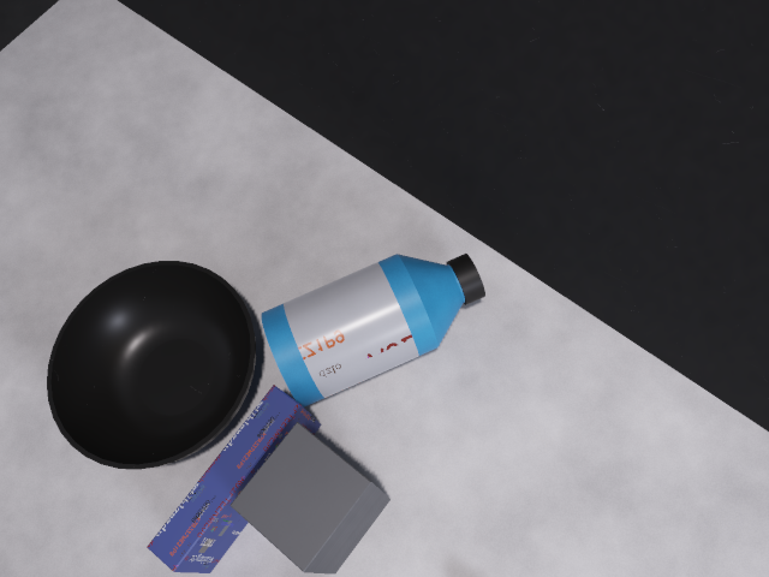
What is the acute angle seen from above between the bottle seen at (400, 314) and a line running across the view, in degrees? about 23°
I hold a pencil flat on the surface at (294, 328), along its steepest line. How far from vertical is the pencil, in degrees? about 86°
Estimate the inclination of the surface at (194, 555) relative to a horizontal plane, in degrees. about 89°
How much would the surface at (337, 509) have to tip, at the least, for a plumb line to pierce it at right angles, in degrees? about 0°
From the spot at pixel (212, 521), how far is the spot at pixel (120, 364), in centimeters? about 14.9 centimeters
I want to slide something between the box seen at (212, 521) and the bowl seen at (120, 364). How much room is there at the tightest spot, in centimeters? about 1.3 centimeters
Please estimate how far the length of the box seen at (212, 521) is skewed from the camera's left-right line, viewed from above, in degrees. about 53°
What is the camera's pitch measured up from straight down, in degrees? about 24°
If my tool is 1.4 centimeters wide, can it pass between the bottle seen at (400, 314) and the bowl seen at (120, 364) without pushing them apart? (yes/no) no
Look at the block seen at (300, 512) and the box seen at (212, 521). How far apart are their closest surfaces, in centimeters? about 1.1 centimeters
